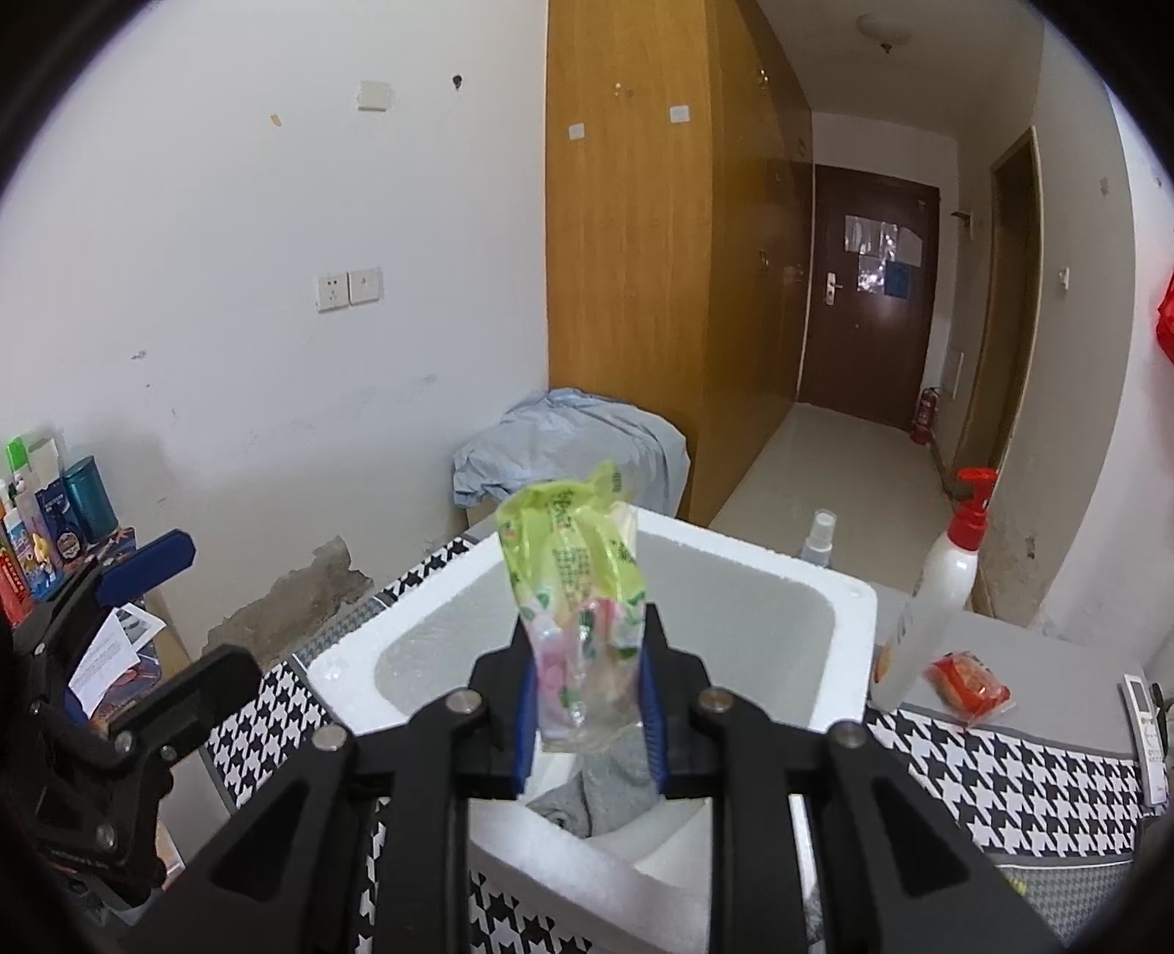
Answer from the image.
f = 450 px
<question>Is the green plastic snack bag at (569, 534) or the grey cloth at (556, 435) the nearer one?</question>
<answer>The green plastic snack bag.</answer>
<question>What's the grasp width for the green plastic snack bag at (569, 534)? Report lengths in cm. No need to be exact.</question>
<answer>3 cm.</answer>
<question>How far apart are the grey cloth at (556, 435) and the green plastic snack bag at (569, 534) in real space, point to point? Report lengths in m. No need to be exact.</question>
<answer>1.26 m.</answer>
